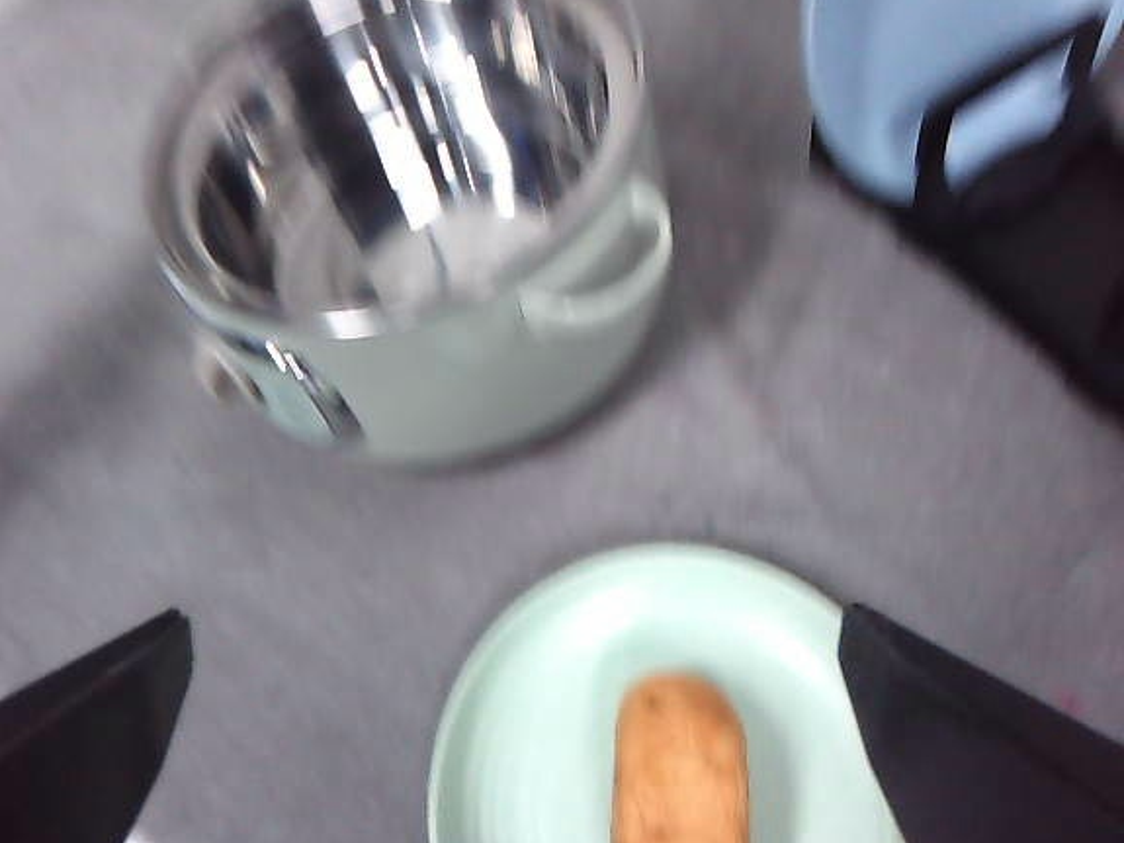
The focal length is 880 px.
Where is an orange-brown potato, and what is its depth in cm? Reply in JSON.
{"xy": [679, 806], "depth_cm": 31.6}
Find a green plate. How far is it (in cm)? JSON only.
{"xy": [526, 730], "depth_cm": 38.5}
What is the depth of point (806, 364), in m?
0.455
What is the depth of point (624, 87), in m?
0.388
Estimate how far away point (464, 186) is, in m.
0.530
